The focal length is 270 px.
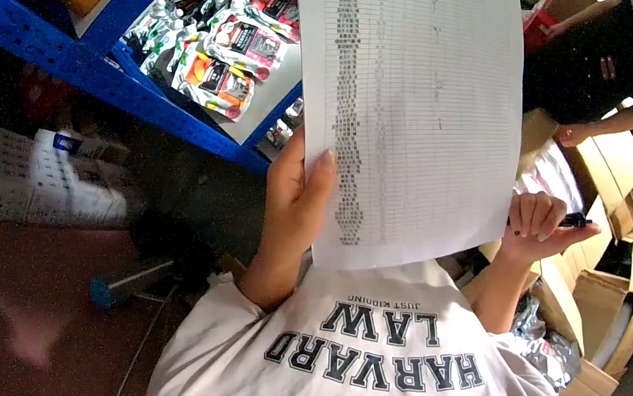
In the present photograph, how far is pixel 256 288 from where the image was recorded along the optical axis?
0.933 ft

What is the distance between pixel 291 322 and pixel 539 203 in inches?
10.82

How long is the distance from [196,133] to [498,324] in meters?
0.626

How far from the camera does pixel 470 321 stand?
0.265 meters

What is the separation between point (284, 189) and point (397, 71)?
4.90 inches

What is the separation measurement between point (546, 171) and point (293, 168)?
38.76 inches

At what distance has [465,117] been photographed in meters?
0.194

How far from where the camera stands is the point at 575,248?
2.176 feet

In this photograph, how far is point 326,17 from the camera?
0.473ft

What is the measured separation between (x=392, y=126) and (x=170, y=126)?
1.405 ft

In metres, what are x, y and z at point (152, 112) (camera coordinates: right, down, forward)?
(-0.293, -0.147, 0.402)

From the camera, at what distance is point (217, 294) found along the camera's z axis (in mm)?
296

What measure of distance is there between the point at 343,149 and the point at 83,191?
1424 mm

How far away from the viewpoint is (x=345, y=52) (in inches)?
6.40

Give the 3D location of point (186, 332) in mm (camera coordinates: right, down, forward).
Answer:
(-136, 142, 237)

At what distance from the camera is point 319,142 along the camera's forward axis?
197 millimetres

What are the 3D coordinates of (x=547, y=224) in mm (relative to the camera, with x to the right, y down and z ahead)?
(223, 30, 193)

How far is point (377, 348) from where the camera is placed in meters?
0.224
